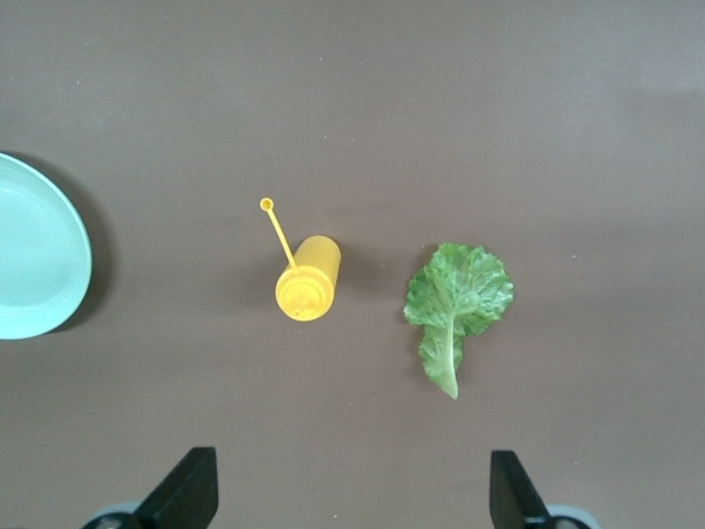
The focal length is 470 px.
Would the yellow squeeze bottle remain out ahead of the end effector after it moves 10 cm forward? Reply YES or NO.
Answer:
YES
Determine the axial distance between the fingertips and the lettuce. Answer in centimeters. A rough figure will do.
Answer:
~35 cm
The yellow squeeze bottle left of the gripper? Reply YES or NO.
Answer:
YES
